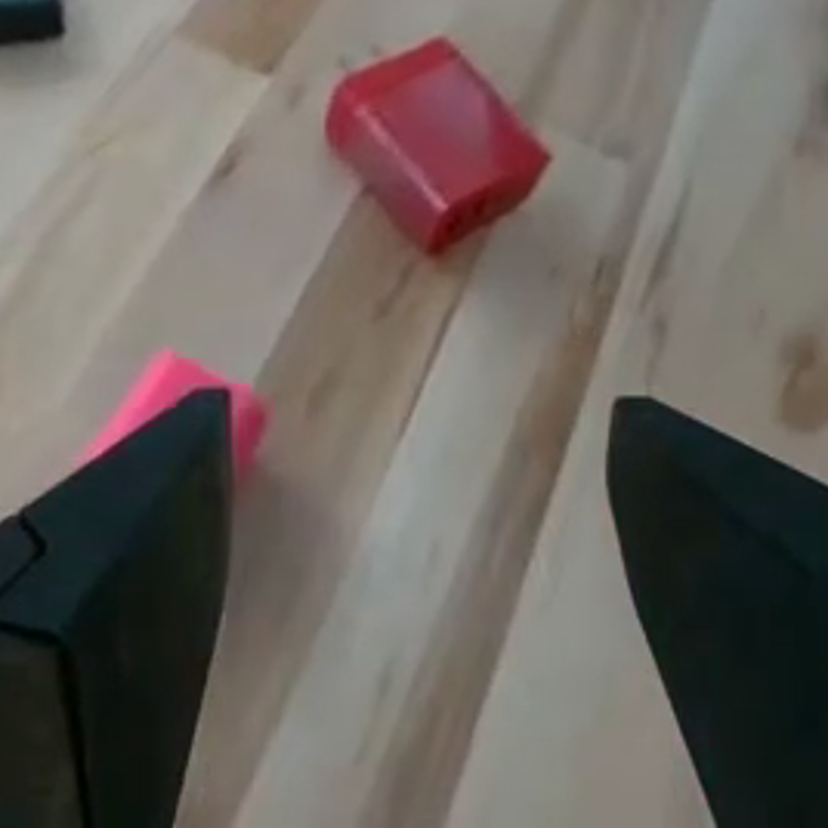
The camera is separated from the red block by 12.0 inches.
To grasp the red block, the gripper must open about 2.4 inches.
